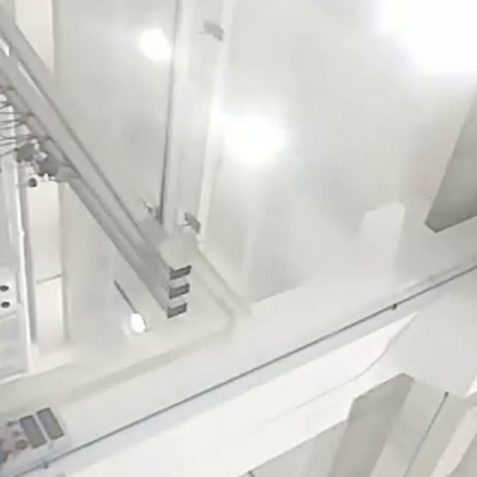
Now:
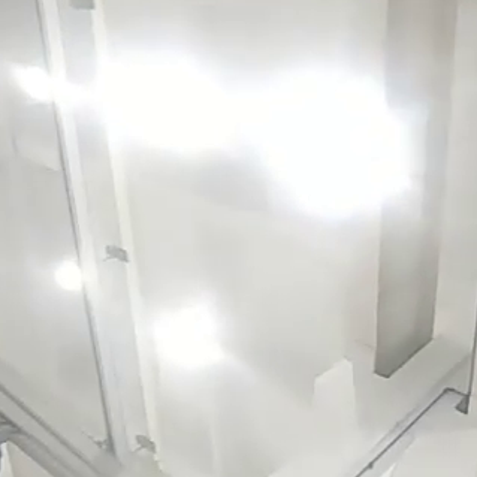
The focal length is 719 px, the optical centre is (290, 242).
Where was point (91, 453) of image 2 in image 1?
[140, 216]
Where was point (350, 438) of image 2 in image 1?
[382, 277]
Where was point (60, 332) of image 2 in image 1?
[134, 95]
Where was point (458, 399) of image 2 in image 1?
out of view
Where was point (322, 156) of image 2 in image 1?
out of view
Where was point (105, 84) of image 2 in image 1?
out of view
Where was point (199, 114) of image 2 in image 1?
out of view
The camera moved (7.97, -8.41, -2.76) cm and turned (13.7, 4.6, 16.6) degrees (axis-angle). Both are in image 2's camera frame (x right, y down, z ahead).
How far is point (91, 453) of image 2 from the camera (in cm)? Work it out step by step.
Match in image 1: (140, 216)
Lens distortion: small
With the camera's turn undone = (140, 216) rotated by (-13.7, -4.6, -16.6) degrees = (98, 444)
Shift in y = 444 - 453 = -9 px, too small to triangulate
Depth by eye ~ 563.0 cm
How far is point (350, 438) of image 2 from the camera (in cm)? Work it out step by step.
Match in image 1: (382, 277)
Lens distortion: small
With the camera's turn undone = (382, 277) rotated by (-13.7, -4.6, -16.6) degrees = (358, 431)
Shift in x = 358 - 350 = 8 px, too small to triangulate
Depth by eye ~ 649.1 cm
